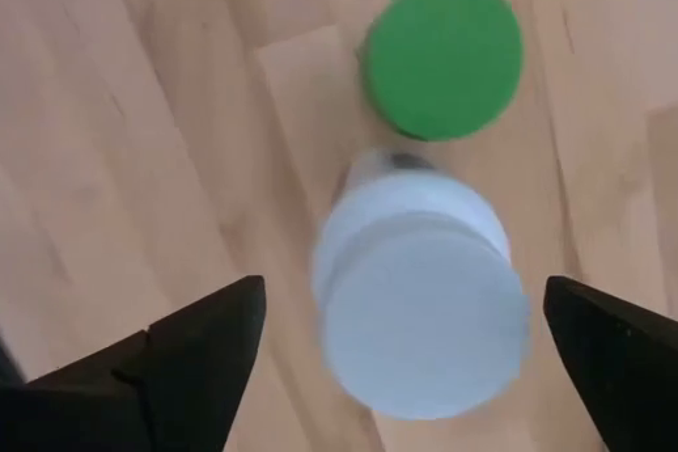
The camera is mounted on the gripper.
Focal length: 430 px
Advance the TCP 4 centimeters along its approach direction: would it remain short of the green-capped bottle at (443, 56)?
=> No.
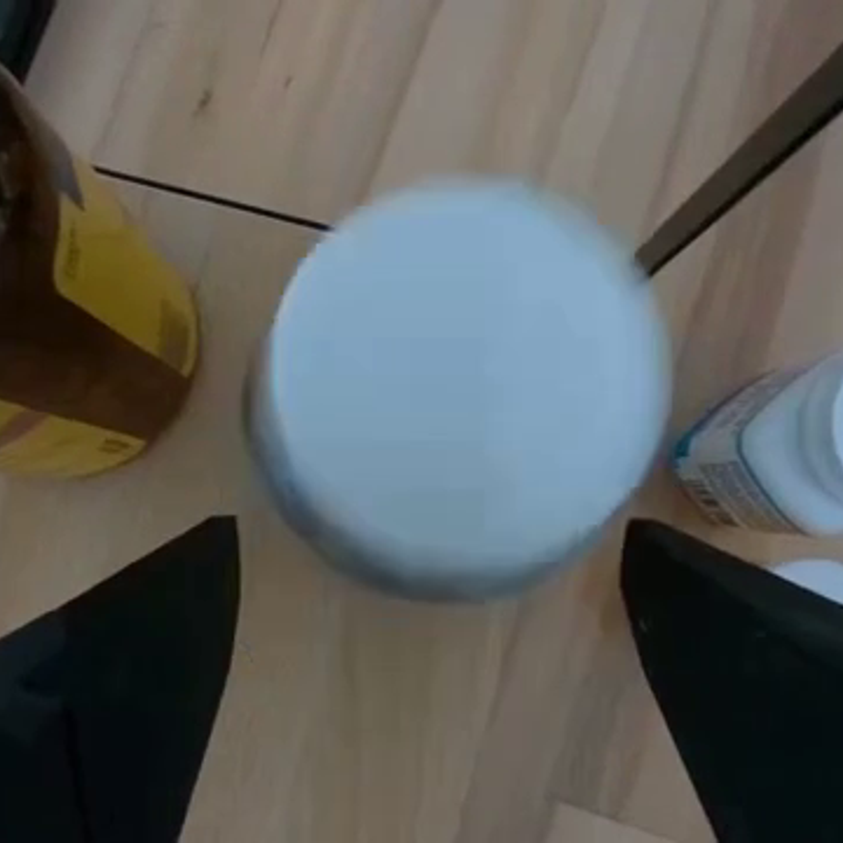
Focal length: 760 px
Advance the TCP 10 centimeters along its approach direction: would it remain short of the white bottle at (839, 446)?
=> No.
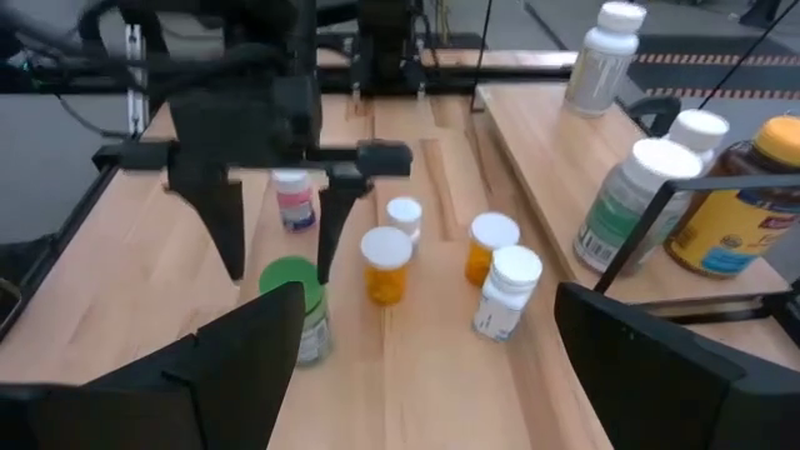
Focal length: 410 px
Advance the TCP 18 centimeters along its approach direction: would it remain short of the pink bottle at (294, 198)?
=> Yes.
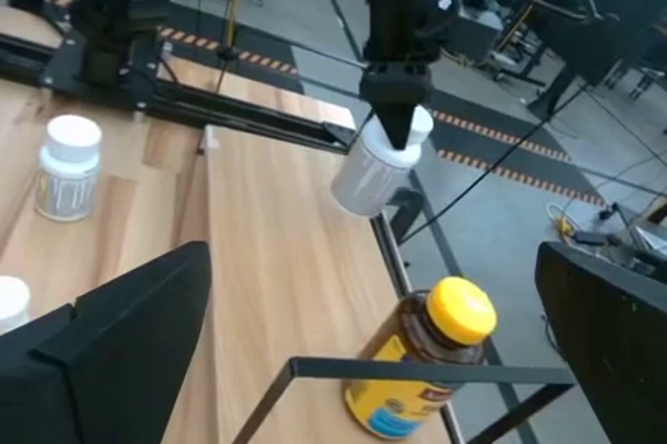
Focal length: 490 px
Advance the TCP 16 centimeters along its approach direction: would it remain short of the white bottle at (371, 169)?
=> Yes.
